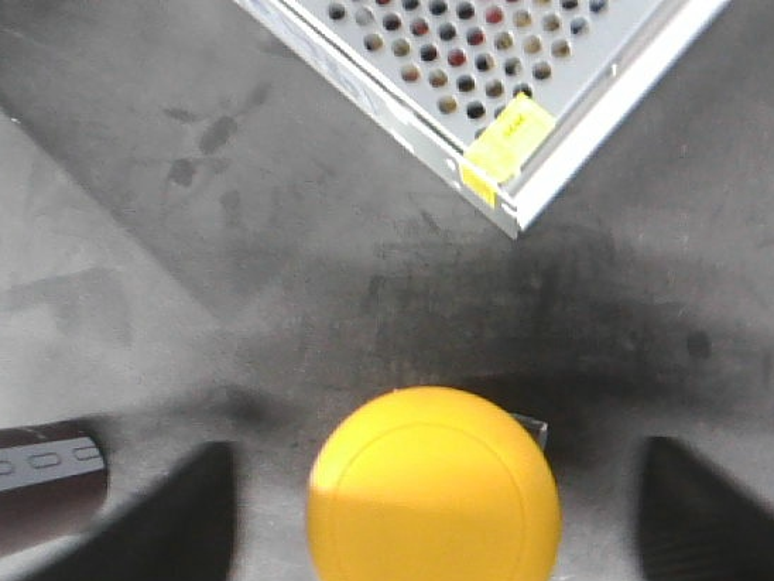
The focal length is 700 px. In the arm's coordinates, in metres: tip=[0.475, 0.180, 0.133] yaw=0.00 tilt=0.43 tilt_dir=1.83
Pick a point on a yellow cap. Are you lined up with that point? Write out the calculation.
Yellow cap: at (435, 509)
Going straight down, the gripper lands at: (439, 490)
Error right in the image ~ 0.000 m
Error up in the image ~ -0.001 m
Image right, in the arm's axes = (cos(yaw), sin(yaw)) = (cos(0.00), sin(0.00)) = (1.000, 0.000)
Image up, in the arm's axes = (-sin(yaw), cos(yaw)) = (0.000, 1.000)
Move = error right * image right + error up * image up = 0.000 * (1.000, 0.000) + (-0.001) * (0.000, 1.000) = (0.000, -0.001) m
New position = tip + move = (0.475, 0.180) + (0.000, -0.001) = (0.475, 0.179) m
Distance to move = sqrt(0.000**2 + (-0.001)**2) = 0.001 m
Lined up (within 0.02 m)? 0.001 < 0.02, so yes
